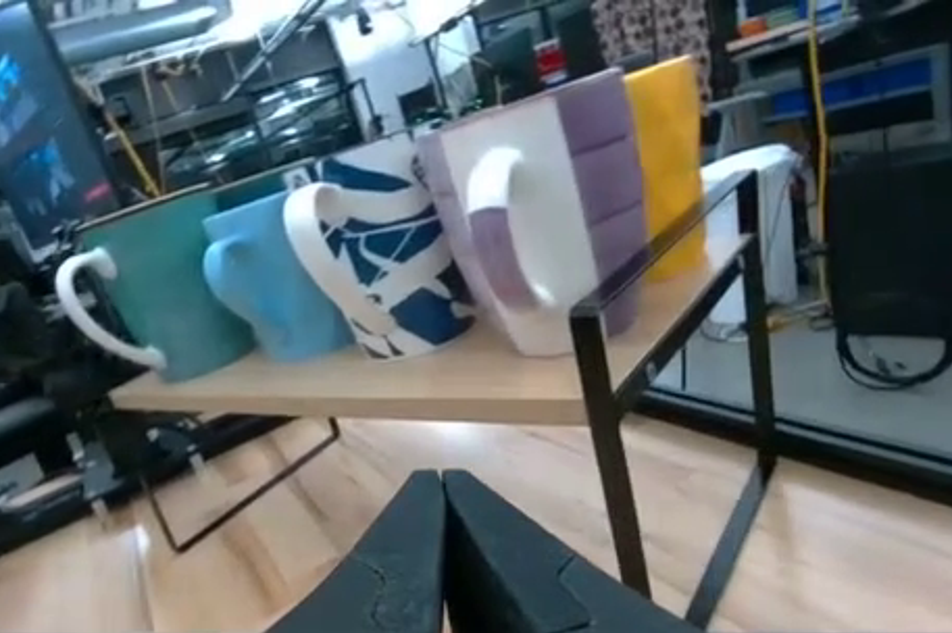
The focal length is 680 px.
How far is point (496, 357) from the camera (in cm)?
31.3
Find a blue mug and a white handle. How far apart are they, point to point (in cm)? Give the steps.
Blue mug: pixel (259, 282), depth: about 39.1 cm
White handle: pixel (334, 277), depth: about 31.6 cm
Difference in the image plane: about 5.0 cm
Depth difference = 39.1 - 31.6 = 7.5 cm
Total distance = sqrt(difference in the image plane^2 + depth difference^2) = sqrt(5.0^2 + 7.5^2) = 9.0 cm
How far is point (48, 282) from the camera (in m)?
0.557
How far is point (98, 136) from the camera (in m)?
1.042
